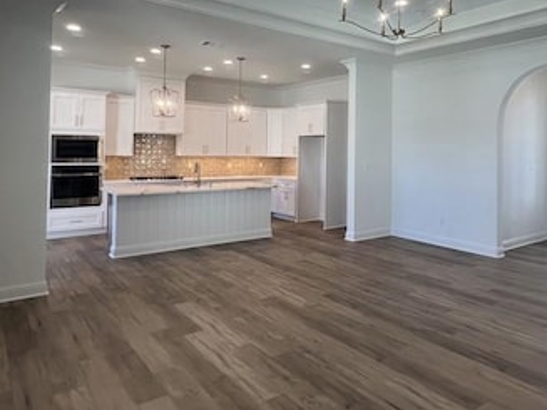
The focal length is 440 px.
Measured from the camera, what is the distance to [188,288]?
475 centimetres

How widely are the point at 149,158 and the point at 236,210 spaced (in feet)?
9.02

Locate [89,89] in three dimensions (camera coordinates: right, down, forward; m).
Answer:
(-3.03, -2.03, 7.94)

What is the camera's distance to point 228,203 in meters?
6.91

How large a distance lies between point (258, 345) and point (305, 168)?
5862mm

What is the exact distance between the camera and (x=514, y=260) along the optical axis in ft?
17.7

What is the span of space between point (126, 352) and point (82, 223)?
481 cm

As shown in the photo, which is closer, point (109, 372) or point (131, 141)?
point (109, 372)

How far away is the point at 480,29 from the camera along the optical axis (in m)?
4.71

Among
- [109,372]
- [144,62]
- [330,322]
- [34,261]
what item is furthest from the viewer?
[144,62]

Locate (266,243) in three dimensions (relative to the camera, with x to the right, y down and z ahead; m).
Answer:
(-0.03, 0.52, 6.85)

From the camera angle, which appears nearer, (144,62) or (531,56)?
(531,56)

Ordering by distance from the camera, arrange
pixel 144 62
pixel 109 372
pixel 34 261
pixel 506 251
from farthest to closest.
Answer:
pixel 144 62, pixel 506 251, pixel 34 261, pixel 109 372

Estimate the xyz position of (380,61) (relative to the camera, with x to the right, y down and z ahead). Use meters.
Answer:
(1.69, -2.26, 6.50)

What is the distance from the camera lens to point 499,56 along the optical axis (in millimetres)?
5192

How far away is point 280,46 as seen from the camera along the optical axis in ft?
18.6

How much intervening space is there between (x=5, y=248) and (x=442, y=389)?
3950 mm

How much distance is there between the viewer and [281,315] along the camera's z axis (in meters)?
3.91

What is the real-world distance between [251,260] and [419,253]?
7.27ft

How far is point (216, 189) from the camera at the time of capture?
672 centimetres

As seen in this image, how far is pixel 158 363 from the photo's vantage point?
319cm

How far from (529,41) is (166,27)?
14.2 ft

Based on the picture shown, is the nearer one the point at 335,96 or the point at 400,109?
the point at 400,109
